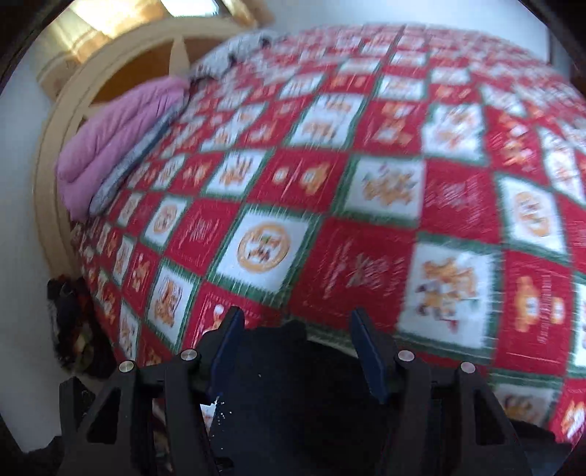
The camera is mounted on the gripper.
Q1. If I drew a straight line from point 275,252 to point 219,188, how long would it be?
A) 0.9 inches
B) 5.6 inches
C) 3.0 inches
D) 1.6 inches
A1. B) 5.6 inches

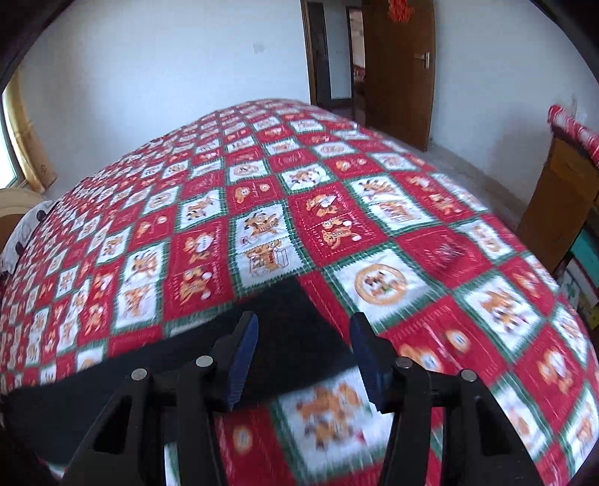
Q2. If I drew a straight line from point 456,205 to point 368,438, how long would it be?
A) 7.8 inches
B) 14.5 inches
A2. B) 14.5 inches

